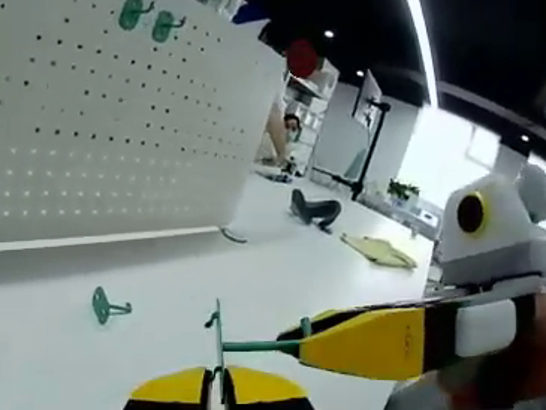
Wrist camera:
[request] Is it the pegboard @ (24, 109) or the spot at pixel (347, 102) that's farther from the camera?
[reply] spot at pixel (347, 102)
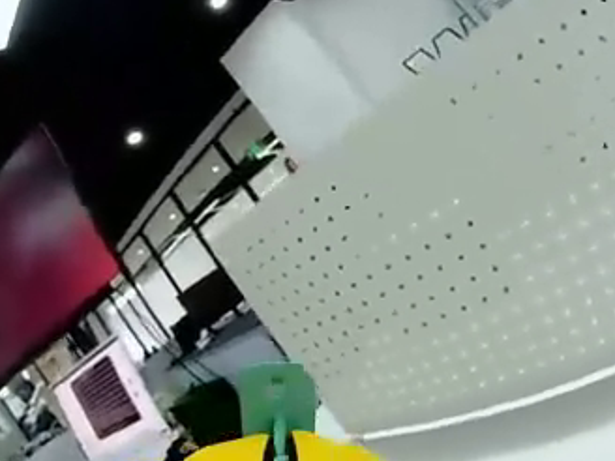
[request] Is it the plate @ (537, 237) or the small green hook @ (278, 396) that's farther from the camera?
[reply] plate
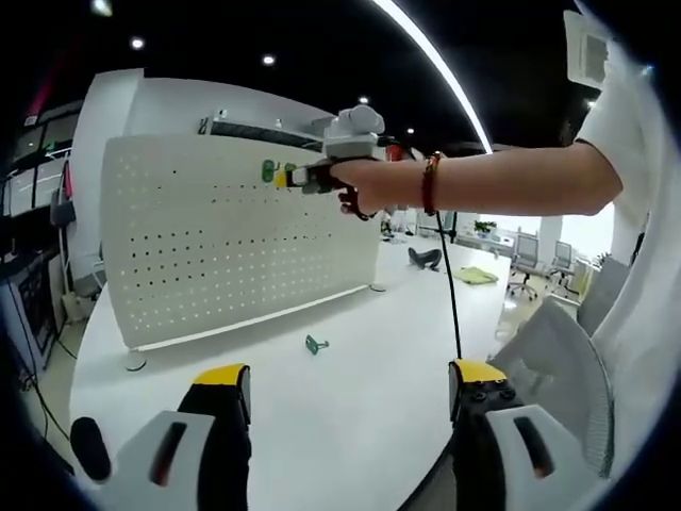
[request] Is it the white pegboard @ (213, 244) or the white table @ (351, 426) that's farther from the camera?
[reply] white pegboard
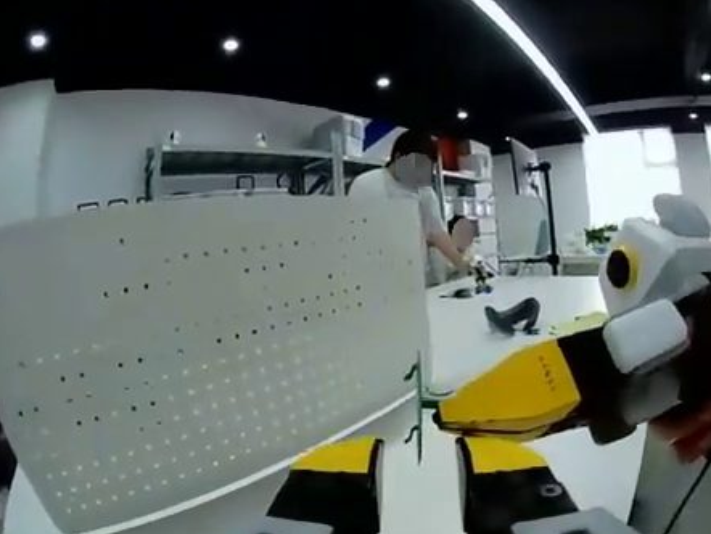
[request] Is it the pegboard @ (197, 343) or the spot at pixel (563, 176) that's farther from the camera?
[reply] spot at pixel (563, 176)
